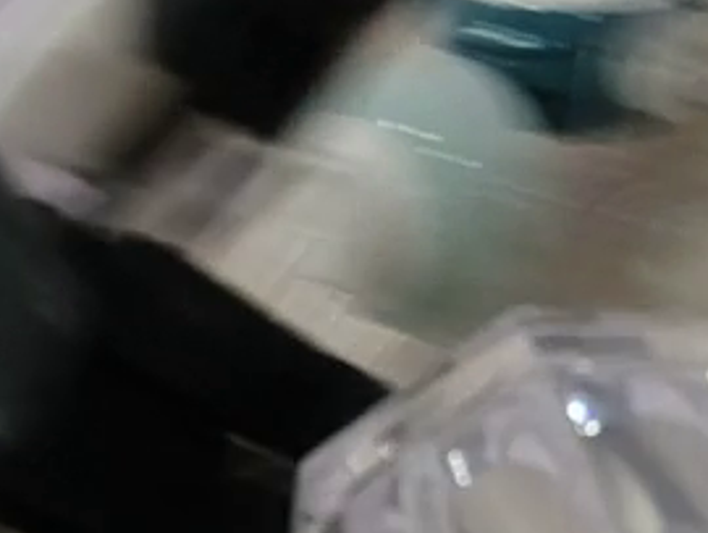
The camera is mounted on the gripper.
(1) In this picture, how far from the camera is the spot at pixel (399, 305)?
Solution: Looks like 0.477 meters.
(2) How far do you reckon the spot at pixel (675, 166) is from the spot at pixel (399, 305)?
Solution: It's about 0.150 meters.
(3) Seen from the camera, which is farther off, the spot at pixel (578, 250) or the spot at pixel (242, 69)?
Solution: It's the spot at pixel (578, 250).
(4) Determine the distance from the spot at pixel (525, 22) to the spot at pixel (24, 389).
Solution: Just about 0.385 meters.
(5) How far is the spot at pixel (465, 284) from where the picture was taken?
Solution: About 0.472 meters from the camera.
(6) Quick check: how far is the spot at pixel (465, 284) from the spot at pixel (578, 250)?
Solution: About 0.108 meters.
